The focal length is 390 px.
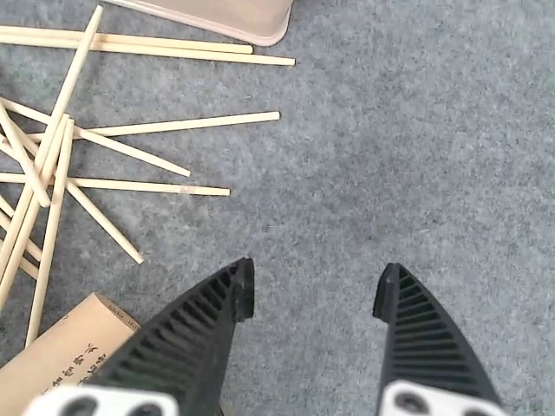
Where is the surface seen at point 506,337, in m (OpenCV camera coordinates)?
(0.177, 0.104, 0.315)

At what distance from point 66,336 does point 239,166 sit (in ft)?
0.476

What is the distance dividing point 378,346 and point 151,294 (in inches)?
6.58

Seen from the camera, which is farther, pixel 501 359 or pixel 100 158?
pixel 501 359

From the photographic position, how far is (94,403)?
6.8 cm

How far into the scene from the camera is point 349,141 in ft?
0.967

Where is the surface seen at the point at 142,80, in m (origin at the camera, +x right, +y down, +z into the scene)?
(-0.097, -0.087, 0.265)

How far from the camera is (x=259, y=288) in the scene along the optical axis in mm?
274

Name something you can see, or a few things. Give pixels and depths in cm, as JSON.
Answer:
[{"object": "grey mat", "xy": [416, 129], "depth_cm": 30.7}]

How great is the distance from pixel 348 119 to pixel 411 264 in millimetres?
121

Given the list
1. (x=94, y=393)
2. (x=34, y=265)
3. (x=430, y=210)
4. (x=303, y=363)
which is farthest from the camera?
(x=430, y=210)

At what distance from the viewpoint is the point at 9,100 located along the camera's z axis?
24.7cm

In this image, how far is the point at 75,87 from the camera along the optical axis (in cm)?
25.6

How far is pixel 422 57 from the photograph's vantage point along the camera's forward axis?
31.2cm

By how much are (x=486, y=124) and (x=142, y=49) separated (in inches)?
10.57

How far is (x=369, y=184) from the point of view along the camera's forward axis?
0.972ft

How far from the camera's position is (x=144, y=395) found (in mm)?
70

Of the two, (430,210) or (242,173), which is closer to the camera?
(242,173)
